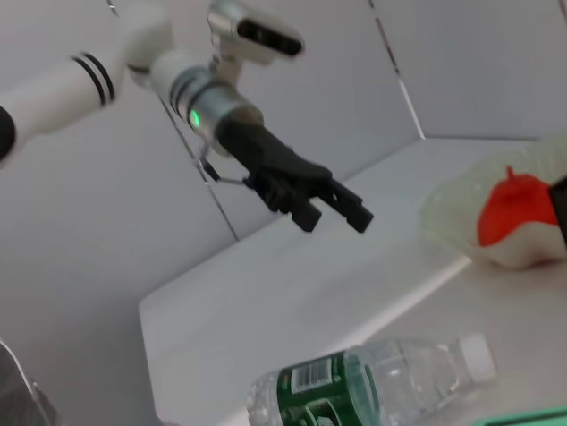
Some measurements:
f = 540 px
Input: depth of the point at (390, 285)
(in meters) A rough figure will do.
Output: 0.58 meters
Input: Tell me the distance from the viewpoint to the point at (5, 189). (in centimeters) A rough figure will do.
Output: 86 centimeters
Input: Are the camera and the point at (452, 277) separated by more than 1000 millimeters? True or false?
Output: false
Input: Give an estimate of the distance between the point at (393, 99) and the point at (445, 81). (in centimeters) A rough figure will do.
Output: 14 centimeters
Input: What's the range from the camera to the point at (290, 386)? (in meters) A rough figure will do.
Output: 0.39 meters
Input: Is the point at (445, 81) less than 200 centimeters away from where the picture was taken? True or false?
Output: true
